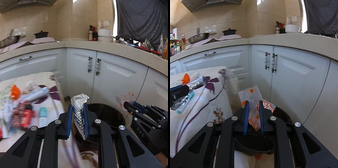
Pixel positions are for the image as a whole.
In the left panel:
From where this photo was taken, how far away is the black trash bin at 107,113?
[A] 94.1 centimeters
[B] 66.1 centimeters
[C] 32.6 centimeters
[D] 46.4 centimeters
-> D
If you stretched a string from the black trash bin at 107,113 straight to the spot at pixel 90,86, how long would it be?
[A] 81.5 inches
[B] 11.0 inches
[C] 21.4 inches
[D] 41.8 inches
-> B
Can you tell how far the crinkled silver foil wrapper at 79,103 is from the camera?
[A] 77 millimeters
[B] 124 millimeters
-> B
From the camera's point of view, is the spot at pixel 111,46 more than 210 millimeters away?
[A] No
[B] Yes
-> B
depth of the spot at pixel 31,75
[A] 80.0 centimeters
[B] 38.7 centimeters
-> B
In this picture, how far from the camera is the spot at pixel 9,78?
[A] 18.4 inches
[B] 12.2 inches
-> A
